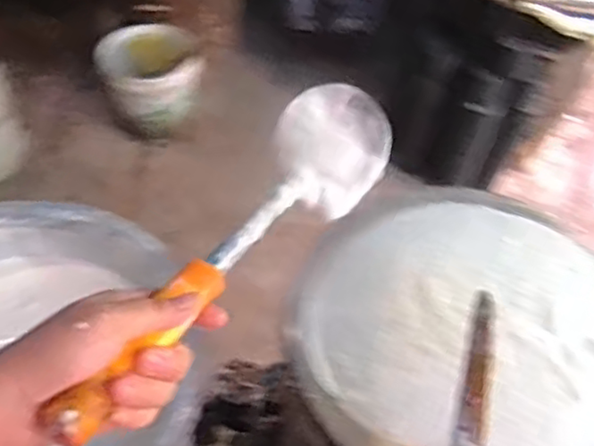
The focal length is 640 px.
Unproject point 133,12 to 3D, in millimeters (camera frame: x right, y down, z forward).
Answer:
(-500, -645, 1950)

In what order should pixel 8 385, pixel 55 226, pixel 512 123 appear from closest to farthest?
pixel 8 385, pixel 55 226, pixel 512 123

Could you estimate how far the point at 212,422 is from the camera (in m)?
1.45

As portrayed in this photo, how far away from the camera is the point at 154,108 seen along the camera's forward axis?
6.359 feet

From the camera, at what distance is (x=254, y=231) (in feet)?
1.56

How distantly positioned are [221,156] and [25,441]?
1672mm

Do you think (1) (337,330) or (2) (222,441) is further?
(2) (222,441)

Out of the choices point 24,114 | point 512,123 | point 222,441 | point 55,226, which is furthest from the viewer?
point 24,114

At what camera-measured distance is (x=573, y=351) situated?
64.5cm

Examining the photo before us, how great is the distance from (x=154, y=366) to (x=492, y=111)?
1486mm

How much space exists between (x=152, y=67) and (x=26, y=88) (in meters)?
0.44

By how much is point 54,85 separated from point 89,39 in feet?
0.61

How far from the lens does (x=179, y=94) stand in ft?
6.36

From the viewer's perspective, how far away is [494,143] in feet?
5.67

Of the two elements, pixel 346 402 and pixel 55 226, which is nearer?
pixel 346 402

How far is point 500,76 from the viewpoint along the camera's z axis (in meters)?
1.63

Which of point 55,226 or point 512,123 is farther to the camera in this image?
point 512,123

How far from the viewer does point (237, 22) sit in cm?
204.8

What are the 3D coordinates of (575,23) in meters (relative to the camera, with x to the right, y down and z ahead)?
(0.661, -0.472, 1.510)

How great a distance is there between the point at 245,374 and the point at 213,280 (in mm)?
970

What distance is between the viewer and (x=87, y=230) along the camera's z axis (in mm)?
997

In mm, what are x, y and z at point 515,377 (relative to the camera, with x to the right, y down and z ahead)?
(218, 154, 637)

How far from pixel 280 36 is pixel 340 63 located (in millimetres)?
228
